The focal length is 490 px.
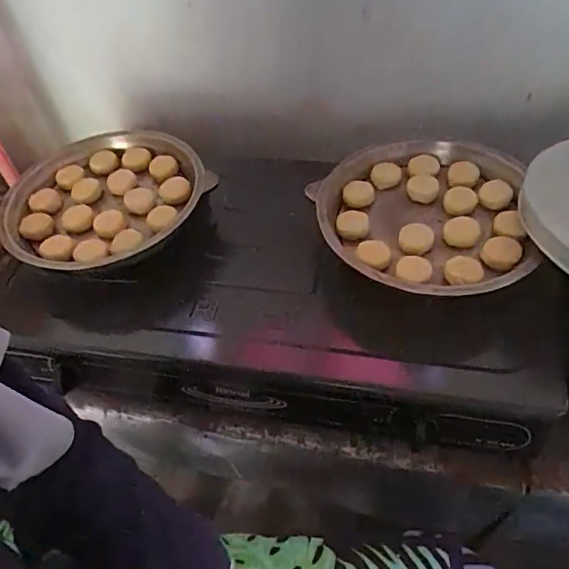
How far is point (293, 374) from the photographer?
1.742ft

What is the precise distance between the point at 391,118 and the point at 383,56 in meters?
0.323

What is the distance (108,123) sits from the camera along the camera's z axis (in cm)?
86.2

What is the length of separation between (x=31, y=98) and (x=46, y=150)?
3.96 inches

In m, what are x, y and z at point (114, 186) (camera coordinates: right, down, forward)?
(-0.237, -0.135, 0.679)

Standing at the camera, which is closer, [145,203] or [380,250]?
[380,250]

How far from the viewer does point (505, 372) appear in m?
0.507

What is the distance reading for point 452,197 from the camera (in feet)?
1.902

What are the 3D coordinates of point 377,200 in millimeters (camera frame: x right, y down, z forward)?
(117, -105, 617)

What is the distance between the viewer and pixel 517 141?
900 millimetres

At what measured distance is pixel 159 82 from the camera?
2.495ft

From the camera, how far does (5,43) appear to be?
2.672ft

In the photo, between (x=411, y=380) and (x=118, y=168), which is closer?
(x=411, y=380)

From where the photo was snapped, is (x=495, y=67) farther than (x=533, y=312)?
Yes

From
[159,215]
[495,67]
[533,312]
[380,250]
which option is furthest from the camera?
[495,67]

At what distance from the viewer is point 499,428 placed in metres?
0.506

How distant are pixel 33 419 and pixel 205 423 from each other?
379 mm

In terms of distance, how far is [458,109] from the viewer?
0.805 meters

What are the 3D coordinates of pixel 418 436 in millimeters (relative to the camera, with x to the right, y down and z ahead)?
(149, 169, 540)

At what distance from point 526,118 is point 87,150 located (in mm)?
735

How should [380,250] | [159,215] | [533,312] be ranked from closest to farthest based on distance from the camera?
[533,312] < [380,250] < [159,215]

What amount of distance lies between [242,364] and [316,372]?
0.267 ft

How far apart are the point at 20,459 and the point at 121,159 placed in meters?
0.560
